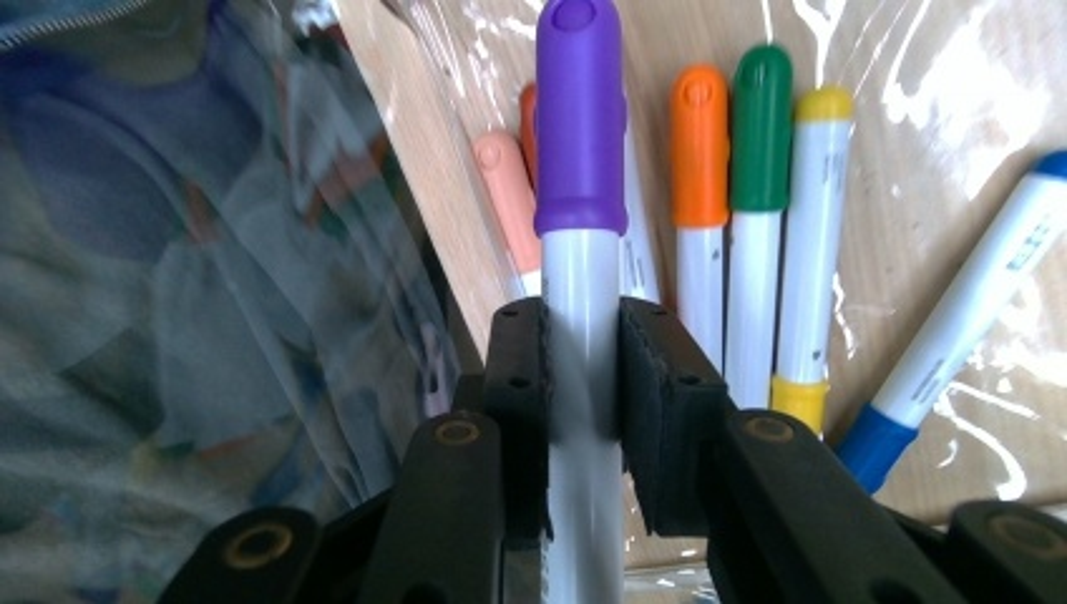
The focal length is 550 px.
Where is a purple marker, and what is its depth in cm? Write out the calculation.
Location: (580, 220)
Edges: (547, 302), (617, 302)
Size in the image = 617 − 547 = 70 px
Real size ≈ 1.4 cm
Distance = focal length × real size ÷ size in the image = 550 × 1.4 ÷ 70 = 11.0 cm
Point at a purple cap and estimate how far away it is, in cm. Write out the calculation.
Location: (580, 119)
Edges: (537, 118), (625, 118)
Size in the image = 625 − 537 = 88 px
Real size ≈ 1.8 cm
Distance = focal length × real size ÷ size in the image = 550 × 1.8 ÷ 88 = 11.2 cm
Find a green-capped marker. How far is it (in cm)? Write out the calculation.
Location: (761, 106)
Edges: (732, 225), (779, 227)
Size in the image = √((779 − 732)² + (227 − 225)²) = 47 px
Real size ≈ 1.3 cm
Distance = focal length × real size ÷ size in the image = 550 × 1.3 ÷ 47 = 15.2 cm
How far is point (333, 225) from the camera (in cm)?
23.9
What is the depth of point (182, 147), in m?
0.226
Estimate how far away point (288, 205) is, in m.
0.236
